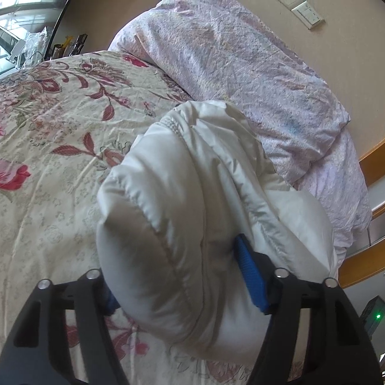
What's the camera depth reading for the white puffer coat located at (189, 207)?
Roughly 9.4 centimetres.
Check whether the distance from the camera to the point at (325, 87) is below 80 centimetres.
yep
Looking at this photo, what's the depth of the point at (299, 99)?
Somewhere near 36.5 centimetres.
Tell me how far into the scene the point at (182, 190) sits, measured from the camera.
The camera is 9.3 centimetres from the point at (182, 190).
